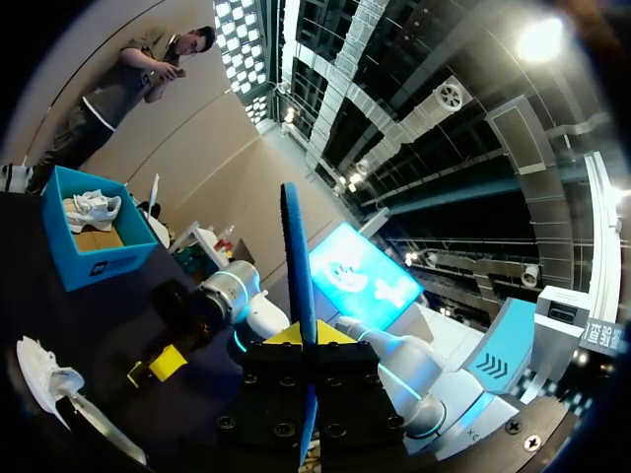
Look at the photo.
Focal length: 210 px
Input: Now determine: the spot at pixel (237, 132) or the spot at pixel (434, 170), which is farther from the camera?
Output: spot at pixel (434, 170)
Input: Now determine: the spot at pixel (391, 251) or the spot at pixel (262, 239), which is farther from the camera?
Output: spot at pixel (391, 251)
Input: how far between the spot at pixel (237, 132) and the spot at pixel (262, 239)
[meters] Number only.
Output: 1.38
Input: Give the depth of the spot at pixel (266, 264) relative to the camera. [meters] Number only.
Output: 2.20
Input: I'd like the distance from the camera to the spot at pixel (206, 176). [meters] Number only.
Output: 2.34
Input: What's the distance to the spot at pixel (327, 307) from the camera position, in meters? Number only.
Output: 2.11
